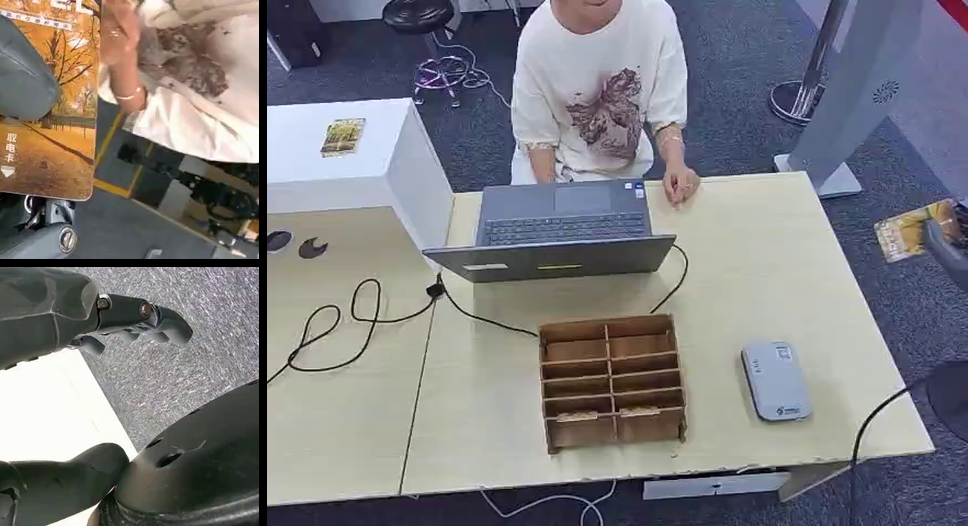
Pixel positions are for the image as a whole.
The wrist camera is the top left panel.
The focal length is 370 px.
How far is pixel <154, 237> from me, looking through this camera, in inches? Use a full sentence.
The range from the camera to pixel <154, 237> is 132.5 in.
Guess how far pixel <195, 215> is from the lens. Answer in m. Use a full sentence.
Pixel <195, 215> lies at roughly 2.307 m from the camera.
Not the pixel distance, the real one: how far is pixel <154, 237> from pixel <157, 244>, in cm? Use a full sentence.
The estimated distance from pixel <157, 244> to pixel <154, 237> is 16.3 cm.
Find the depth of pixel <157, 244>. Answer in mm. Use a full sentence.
The camera sees pixel <157, 244> at a depth of 3491 mm.
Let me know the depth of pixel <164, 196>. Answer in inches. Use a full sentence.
The depth of pixel <164, 196> is 125.6 in.
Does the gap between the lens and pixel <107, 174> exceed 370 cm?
nope
